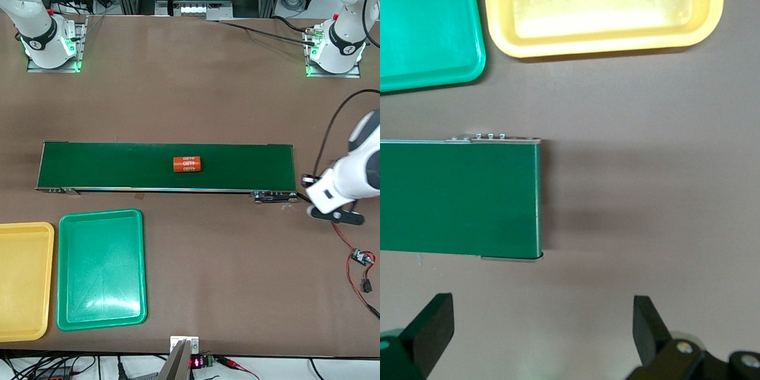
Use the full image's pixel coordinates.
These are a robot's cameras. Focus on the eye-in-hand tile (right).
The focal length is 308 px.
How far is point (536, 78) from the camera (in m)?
0.397
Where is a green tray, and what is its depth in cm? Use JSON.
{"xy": [391, 40], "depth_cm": 39.9}
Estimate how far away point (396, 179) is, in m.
0.382
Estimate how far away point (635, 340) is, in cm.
14.3
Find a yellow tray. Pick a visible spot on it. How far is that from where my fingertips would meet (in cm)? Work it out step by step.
Where the fingertips would meet: pixel (546, 303), depth ~ 16.4 cm
Yellow tray: pixel (604, 24), depth ~ 36.9 cm
Forward = object depth - fingertip depth = 36.9 - 16.4 = 20.5 cm
Right of the fingertips ~ 5.7 cm
Down from the fingertips ~ -26.2 cm
Straight-line distance = sqrt(forward**2 + right**2 + down**2) = sqrt(20.5**2 + 5.7**2 + (-26.2)**2) = 33.8 cm
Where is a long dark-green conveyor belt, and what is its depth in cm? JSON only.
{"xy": [422, 198], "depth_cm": 38.7}
